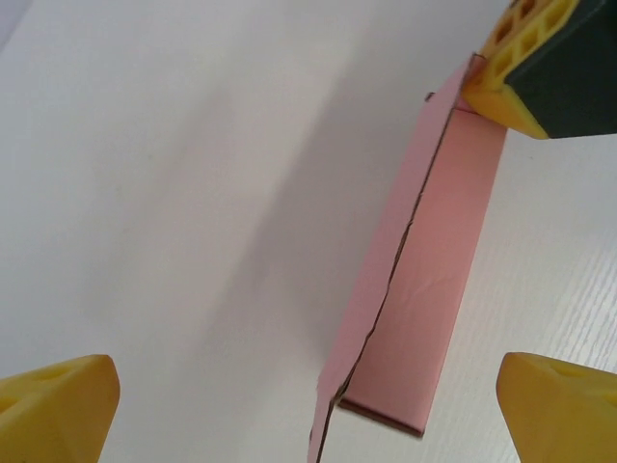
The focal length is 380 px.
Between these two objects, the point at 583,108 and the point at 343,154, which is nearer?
the point at 583,108

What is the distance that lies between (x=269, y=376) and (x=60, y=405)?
21.6 cm

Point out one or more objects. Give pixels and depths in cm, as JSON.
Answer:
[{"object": "box", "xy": [434, 290], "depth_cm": 17.2}]

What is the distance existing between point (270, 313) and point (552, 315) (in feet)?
0.631

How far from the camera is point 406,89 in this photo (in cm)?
29.7

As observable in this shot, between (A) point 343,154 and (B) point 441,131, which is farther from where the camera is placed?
(A) point 343,154

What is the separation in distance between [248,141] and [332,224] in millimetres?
102

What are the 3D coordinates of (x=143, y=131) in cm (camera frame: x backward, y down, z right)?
(-34.3, -9.1, -14.7)

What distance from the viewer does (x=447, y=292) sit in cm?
17.2

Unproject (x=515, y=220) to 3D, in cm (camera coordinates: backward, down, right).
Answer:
(-26.1, -0.8, 14.6)

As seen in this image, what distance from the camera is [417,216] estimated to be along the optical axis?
176mm

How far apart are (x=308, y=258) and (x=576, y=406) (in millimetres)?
224

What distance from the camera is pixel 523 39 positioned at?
13.3 centimetres

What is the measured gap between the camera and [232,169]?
0.315m

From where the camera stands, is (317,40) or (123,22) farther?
(123,22)

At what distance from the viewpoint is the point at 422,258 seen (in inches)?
6.85

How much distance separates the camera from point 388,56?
1.002ft

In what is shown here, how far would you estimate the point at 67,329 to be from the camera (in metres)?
0.319
